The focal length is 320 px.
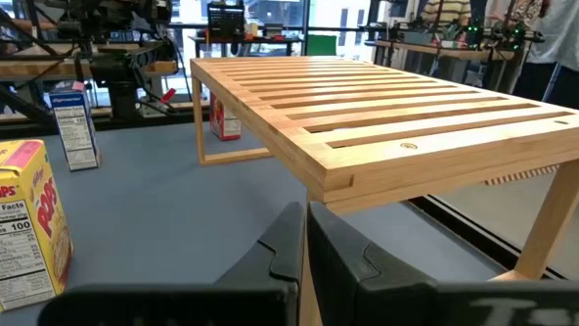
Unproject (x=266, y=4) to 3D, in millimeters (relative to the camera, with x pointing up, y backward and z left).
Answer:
(1732, -3471, 254)

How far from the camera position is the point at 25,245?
0.737 ft

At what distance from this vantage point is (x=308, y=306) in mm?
187

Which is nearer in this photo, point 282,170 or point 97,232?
point 97,232

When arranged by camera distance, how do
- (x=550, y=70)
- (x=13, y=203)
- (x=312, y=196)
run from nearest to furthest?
1. (x=312, y=196)
2. (x=13, y=203)
3. (x=550, y=70)

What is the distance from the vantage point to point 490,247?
0.339 meters

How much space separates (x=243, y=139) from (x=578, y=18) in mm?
3427

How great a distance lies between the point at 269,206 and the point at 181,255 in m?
0.114

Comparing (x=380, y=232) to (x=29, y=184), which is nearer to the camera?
(x=29, y=184)

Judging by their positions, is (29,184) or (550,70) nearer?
(29,184)

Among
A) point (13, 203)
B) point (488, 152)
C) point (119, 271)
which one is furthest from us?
point (119, 271)

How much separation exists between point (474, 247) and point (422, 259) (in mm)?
70

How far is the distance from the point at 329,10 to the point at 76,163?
376.0 cm

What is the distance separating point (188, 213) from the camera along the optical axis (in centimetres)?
34.4

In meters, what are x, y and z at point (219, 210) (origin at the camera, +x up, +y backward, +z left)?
(-0.053, -0.353, 0.078)

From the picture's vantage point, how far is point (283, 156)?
0.182 metres

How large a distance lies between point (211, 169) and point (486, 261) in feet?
1.093

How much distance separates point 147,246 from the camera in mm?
298

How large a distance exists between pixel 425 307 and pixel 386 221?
339 millimetres

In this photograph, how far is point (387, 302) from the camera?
0.046 metres

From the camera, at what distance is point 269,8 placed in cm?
349.3

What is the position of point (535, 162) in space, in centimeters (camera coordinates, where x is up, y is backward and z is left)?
(0.1, -20.6, -15.6)

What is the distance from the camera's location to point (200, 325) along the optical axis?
35mm
